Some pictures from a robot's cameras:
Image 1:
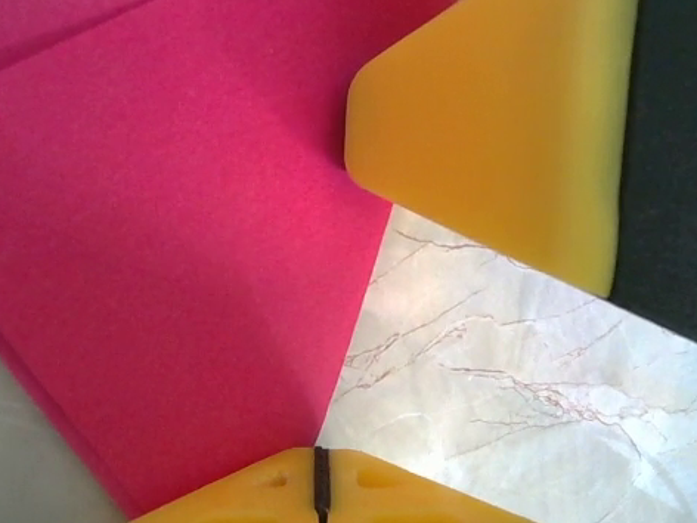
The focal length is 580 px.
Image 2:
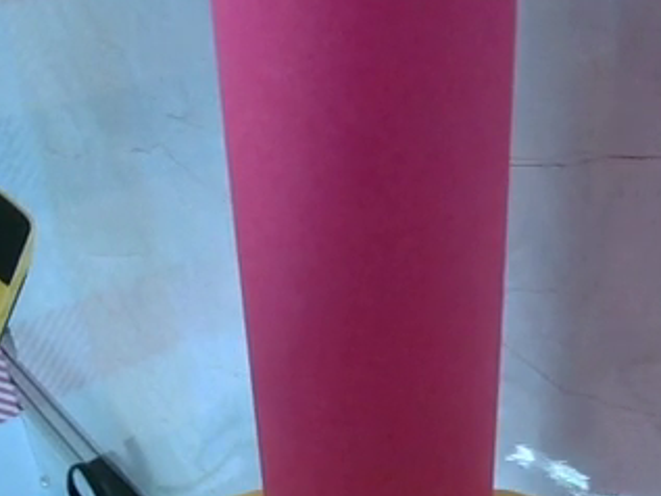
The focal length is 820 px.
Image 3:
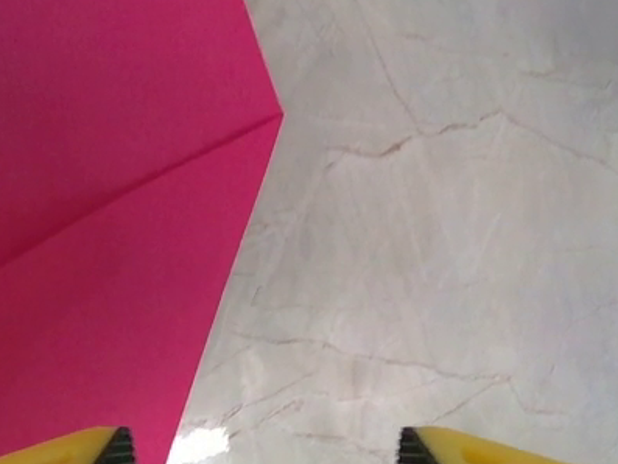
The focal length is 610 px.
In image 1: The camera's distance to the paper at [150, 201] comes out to 6.6 centimeters.
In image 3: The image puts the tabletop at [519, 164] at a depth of 20.2 centimeters.
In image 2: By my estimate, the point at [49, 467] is 72.1 centimeters from the camera.
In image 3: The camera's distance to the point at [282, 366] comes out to 15.4 centimeters.
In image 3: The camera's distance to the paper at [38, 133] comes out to 11.6 centimeters.
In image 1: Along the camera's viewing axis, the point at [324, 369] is 8.9 centimeters out.
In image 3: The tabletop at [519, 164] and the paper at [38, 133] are 14.8 centimeters apart.
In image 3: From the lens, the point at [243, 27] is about 14.1 centimeters away.
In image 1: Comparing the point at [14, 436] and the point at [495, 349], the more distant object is the point at [495, 349].
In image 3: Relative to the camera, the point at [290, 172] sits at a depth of 15.1 centimeters.
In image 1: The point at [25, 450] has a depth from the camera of 6.5 centimeters.
